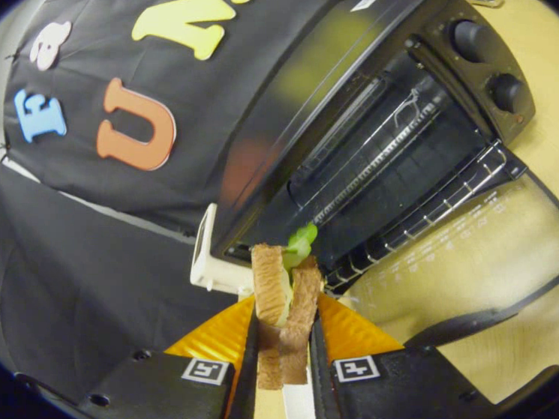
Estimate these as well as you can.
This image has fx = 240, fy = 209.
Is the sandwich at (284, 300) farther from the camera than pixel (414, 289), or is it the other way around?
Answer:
Pixel (414, 289).
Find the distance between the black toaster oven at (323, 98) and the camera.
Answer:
12.9 cm.
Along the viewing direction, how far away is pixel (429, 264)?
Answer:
20.7 cm.
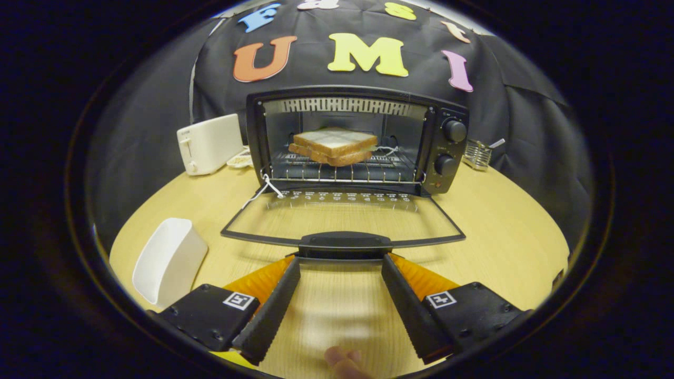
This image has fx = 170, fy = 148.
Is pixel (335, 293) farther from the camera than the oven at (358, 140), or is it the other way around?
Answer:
The oven at (358, 140).
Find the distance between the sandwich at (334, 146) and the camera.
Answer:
20.9 cm.
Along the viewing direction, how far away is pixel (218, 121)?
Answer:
31.7 cm.
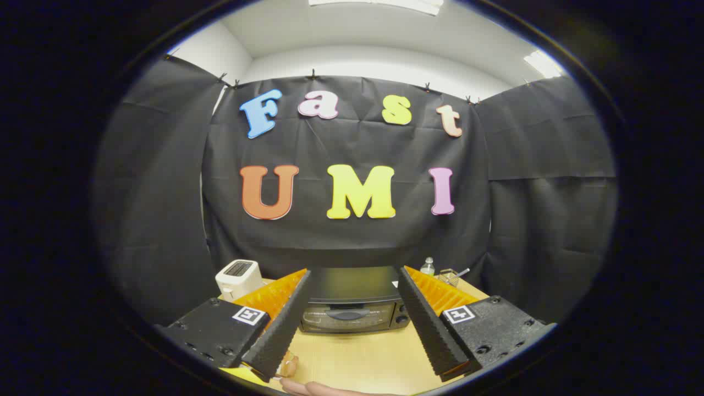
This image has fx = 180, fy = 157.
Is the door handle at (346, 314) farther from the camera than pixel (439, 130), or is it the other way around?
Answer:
Pixel (439, 130).
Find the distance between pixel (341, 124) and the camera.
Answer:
91.0 cm.
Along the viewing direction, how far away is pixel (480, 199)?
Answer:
96.9 cm.
